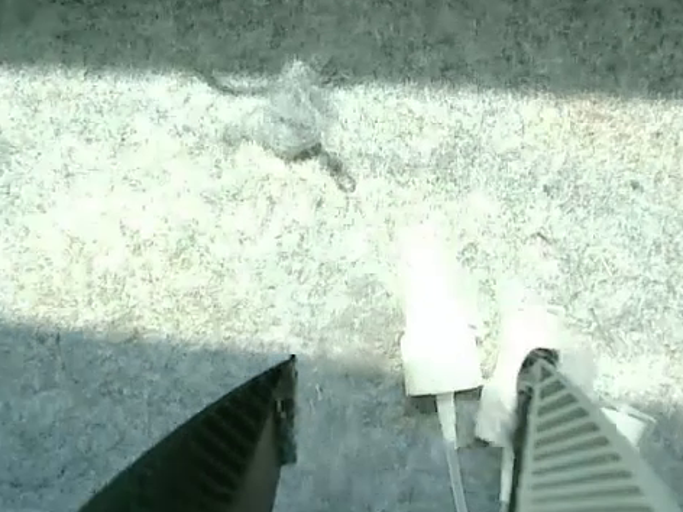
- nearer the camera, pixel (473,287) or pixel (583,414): pixel (583,414)
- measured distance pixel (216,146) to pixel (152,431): 96 millimetres
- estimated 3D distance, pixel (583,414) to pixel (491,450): 94 millimetres
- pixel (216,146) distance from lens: 216 millimetres
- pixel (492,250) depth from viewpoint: 208 millimetres
